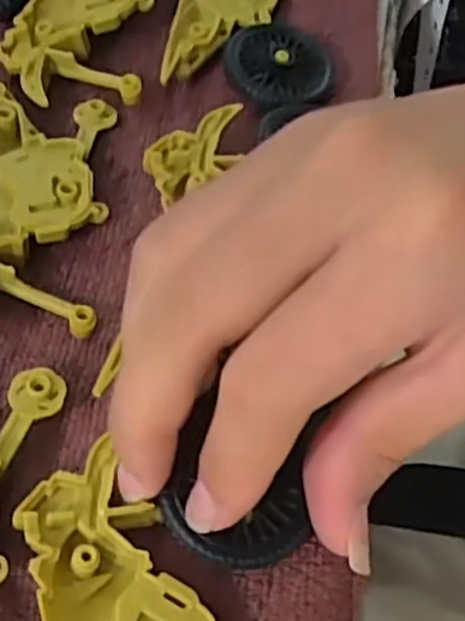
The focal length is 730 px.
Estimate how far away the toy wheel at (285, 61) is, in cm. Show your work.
Edge pixels: (223, 64), (333, 64)
Physical size ≈ 3.8 cm
Size in the image = 333 − 223 = 110 px
Depth = focal length × physical size / size in the image = 730 × 3.8 / 110 = 25.2 cm
